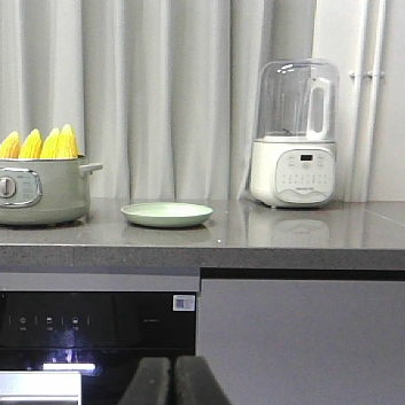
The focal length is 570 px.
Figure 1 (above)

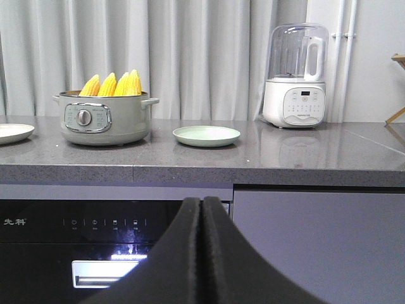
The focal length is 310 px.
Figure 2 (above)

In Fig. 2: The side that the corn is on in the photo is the left.
